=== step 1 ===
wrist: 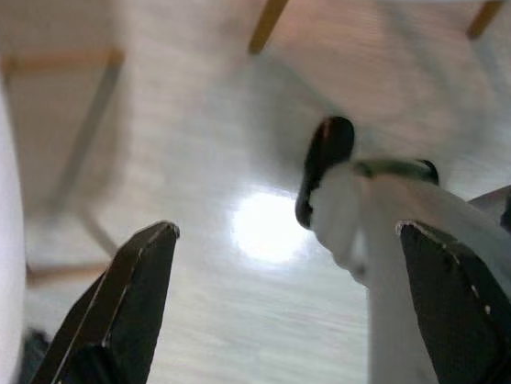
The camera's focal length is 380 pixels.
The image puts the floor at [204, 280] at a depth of 68.1 cm.
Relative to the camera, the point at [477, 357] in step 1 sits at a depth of 7.2 cm.
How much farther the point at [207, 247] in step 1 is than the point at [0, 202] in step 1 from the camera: 38.8 cm.
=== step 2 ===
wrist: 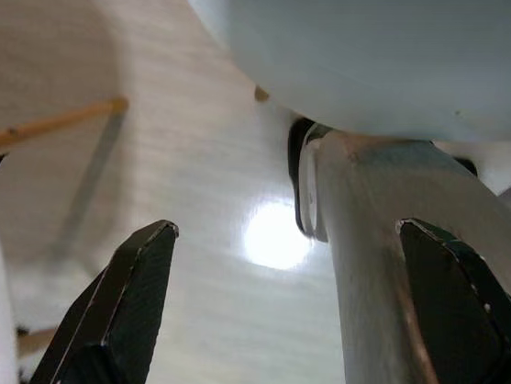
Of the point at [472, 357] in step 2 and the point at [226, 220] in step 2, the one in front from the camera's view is the point at [472, 357] in step 2.
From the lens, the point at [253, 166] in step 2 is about 60.7 cm away.
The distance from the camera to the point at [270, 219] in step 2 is 62.1 cm.
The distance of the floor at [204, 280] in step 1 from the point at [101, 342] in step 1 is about 63.3 cm.
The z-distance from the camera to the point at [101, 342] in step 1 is 6.6 cm.
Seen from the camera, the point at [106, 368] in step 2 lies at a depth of 7.0 cm.
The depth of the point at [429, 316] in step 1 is 9.2 cm.
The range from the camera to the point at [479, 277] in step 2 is 7.6 cm.
